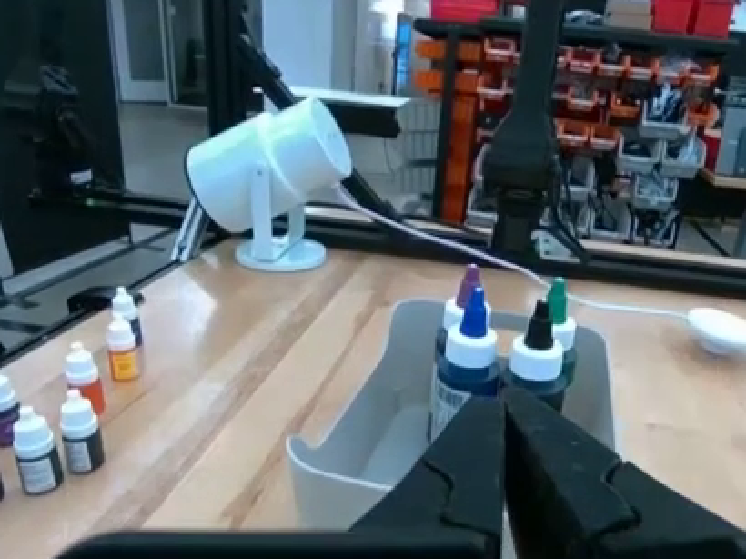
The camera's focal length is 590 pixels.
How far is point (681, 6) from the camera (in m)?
1.90
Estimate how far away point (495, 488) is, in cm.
6.7
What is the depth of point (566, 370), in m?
0.32
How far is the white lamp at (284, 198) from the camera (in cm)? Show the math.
True size ≈ 17.1 cm
Opposite edges: (247, 121), (317, 267)
Size in the image = √((317 - 247)² + (267 - 121)²) = 162 px
Depth = focal length · true size / size in the image = 590 · 17.1 / 162 = 62.3 cm
